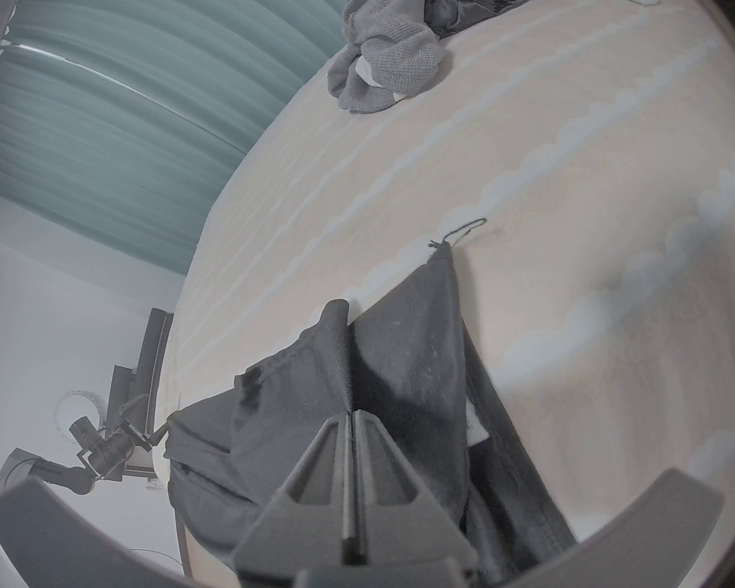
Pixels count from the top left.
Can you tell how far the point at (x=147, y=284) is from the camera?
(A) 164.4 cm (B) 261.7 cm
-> (A) 164.4 cm
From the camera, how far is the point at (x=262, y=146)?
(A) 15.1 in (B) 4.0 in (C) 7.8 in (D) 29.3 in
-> (D) 29.3 in
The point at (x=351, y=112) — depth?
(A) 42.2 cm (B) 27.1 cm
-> (B) 27.1 cm
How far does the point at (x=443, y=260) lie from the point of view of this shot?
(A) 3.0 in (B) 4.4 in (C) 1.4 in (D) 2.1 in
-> (B) 4.4 in
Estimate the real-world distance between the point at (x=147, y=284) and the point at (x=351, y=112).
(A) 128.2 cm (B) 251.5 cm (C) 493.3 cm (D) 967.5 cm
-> (B) 251.5 cm
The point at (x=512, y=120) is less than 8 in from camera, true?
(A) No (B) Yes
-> (B) Yes
